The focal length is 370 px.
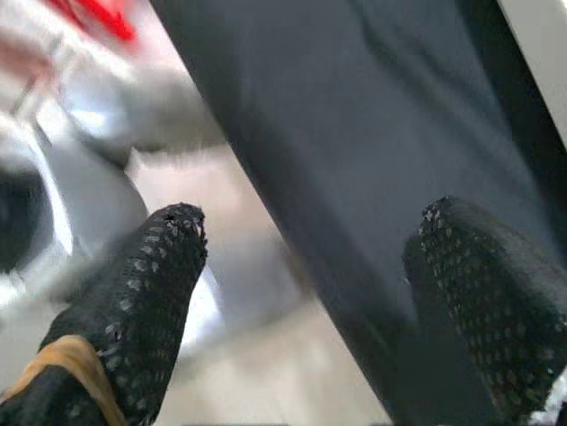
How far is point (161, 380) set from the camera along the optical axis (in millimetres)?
69

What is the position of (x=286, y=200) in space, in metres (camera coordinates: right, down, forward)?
(0.001, -0.005, 0.153)

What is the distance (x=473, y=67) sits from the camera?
0.449ft

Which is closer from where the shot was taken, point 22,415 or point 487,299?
point 22,415

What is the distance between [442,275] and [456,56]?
93 millimetres

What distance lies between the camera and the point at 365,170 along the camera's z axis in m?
0.14

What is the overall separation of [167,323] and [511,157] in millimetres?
127

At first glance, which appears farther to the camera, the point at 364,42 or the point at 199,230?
the point at 364,42

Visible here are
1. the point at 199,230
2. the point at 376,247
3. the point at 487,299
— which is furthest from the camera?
the point at 376,247

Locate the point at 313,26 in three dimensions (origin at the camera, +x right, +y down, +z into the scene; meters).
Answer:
(0.013, -0.082, 0.158)

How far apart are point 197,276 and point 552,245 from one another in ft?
0.39

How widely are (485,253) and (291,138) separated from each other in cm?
10.3

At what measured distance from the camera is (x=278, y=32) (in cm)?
16.3

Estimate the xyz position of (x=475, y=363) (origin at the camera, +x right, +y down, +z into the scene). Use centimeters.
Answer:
(4.1, 3.2, 7.7)

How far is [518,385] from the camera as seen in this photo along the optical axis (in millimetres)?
63

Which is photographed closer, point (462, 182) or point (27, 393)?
point (27, 393)

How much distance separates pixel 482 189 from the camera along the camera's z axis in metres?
0.13

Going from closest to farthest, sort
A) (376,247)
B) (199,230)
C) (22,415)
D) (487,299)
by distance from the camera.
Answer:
(22,415), (487,299), (199,230), (376,247)

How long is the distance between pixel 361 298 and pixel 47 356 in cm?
10.3

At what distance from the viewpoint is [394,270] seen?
133 millimetres

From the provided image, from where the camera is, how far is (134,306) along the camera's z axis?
0.06 meters

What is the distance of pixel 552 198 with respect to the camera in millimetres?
125

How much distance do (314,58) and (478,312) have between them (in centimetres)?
12.4
